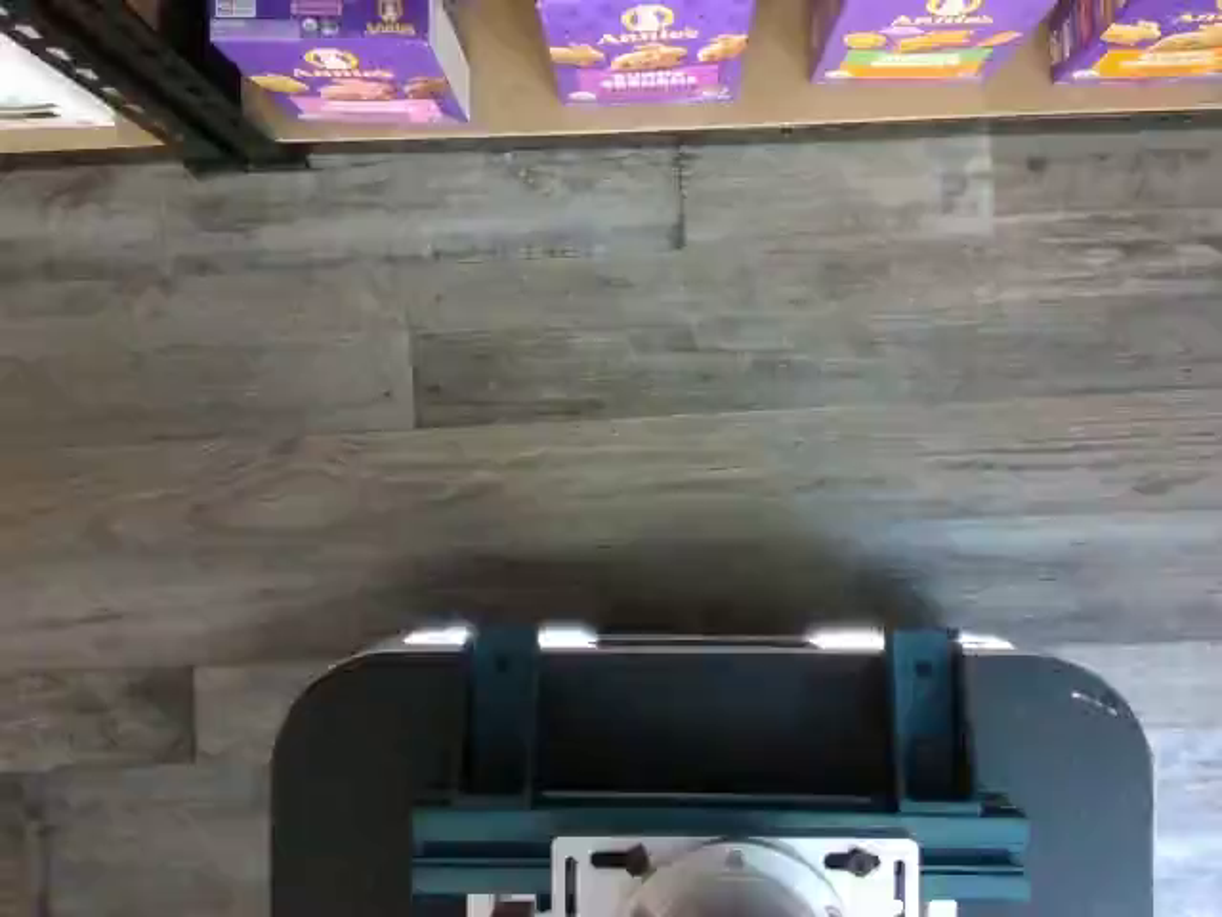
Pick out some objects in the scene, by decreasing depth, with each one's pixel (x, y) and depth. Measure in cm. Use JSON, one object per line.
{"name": "purple snack box", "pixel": [602, 52], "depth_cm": 80.9}
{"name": "purple snack box", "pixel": [403, 62], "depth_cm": 76.3}

